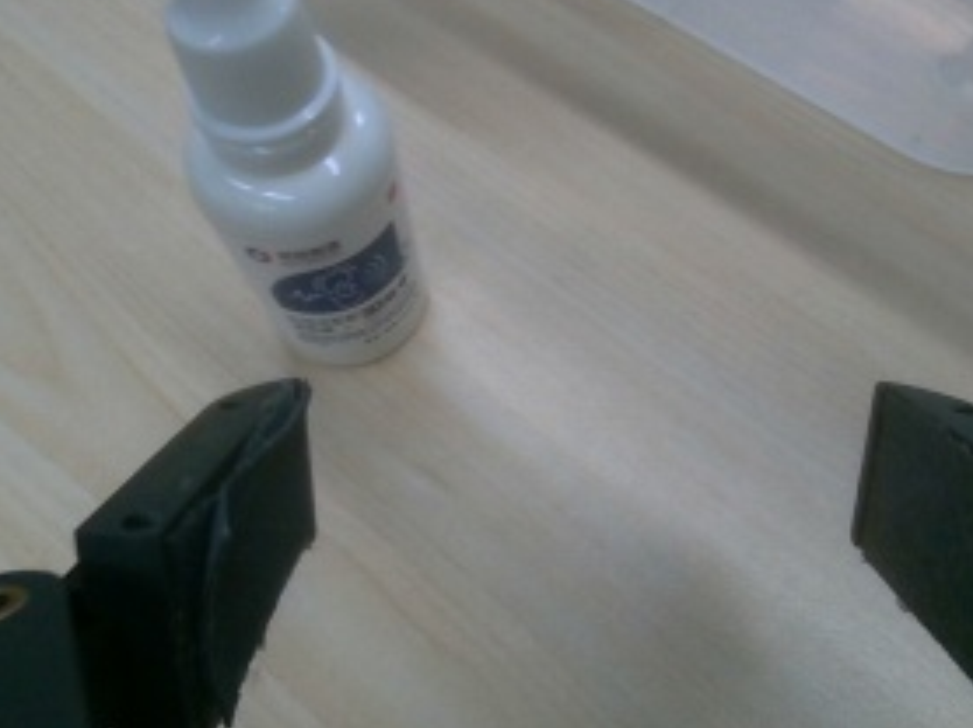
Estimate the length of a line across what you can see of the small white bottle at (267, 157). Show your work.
Real size ≈ 2.8 cm
Opposite edges: (191, 174), (390, 131)
Size in pixels = sqrt((390 - 191)^2 + (174 - 131)^2) = 204 px
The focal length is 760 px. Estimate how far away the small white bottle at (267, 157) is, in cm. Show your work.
Depth = focal length * real size / size in pixels = 760 * 2.8 / 204 = 10.4 cm
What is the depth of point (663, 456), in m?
0.143
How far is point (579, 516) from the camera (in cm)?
13.9
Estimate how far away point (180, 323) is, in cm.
15.3
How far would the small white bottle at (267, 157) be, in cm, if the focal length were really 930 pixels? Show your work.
Depth = focal length * real size / size in pixels = 930 * 2.8 / 204 = 12.8 cm
